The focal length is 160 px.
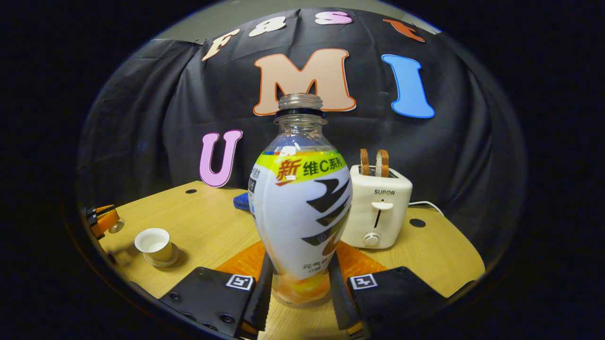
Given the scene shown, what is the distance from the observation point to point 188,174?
780 mm

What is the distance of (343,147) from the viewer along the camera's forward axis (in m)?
0.502

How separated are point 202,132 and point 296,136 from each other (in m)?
0.878

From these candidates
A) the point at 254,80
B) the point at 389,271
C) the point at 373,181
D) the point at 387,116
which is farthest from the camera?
the point at 254,80

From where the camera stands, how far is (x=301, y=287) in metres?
0.089

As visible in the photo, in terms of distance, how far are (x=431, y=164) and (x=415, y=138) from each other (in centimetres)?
12.3

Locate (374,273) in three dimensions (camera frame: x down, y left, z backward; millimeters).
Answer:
(68, -43, -65)

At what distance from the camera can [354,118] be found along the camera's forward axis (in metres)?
0.460

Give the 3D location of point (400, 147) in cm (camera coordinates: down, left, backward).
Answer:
(-9.9, -32.6, -42.6)

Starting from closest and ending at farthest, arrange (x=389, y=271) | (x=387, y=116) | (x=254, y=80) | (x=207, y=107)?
(x=389, y=271)
(x=387, y=116)
(x=254, y=80)
(x=207, y=107)

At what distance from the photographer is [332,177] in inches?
2.68

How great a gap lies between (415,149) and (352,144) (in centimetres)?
22.7

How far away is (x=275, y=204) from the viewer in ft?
0.215

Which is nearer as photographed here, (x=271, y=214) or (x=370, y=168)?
(x=271, y=214)

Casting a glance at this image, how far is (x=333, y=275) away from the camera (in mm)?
78

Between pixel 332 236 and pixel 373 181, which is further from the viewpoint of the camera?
pixel 373 181

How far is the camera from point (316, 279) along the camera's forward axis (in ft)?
0.291

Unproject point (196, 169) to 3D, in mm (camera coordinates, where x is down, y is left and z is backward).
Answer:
(-31, 648, -762)

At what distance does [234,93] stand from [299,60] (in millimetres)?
348

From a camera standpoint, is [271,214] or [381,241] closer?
[271,214]

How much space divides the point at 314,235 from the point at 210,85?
0.976m

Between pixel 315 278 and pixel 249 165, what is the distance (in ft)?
2.074

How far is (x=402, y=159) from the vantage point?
1.417ft
